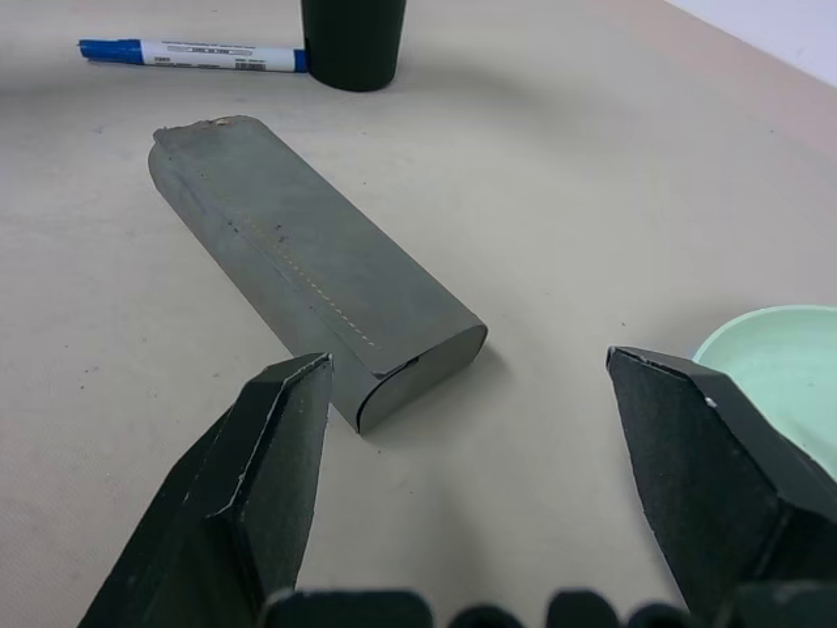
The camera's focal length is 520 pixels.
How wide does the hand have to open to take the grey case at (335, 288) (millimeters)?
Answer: about 50 millimeters
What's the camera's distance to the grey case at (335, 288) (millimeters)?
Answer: about 159 millimeters
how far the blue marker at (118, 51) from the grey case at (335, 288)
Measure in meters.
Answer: about 0.22 meters
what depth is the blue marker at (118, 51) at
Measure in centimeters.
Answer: about 27 centimeters
